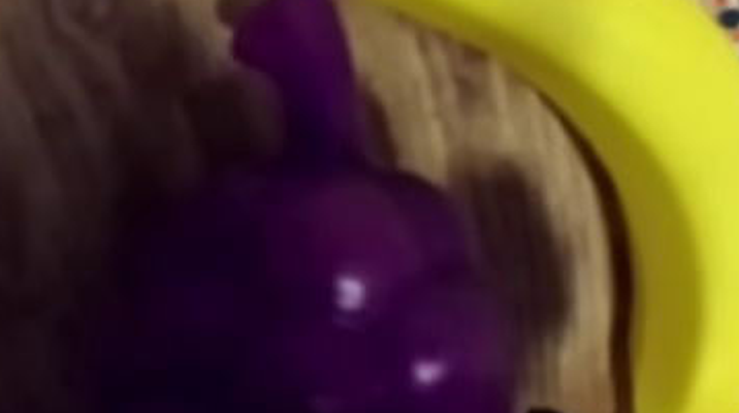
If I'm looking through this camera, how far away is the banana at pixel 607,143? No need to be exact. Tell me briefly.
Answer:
Depth: 13 cm.
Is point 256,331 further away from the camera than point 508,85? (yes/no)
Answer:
No
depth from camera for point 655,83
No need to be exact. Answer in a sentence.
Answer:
That's 12 cm.
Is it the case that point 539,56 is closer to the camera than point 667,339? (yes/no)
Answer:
Yes
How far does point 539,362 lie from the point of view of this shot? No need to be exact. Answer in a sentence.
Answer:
It's about 16 cm away.
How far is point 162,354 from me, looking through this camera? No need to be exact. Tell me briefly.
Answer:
Estimated at 9 cm.
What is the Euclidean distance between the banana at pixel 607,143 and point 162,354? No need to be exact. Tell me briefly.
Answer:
Straight line: 8 cm.
